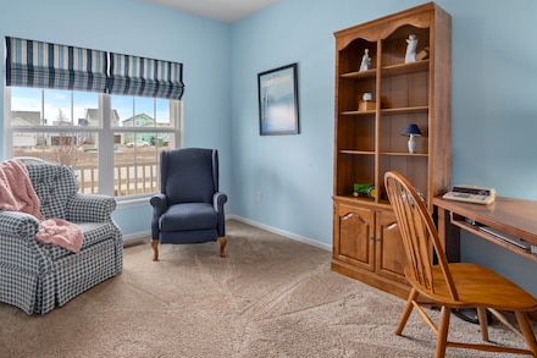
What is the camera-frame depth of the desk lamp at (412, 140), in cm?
234.8
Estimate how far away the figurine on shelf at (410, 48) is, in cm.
233.6
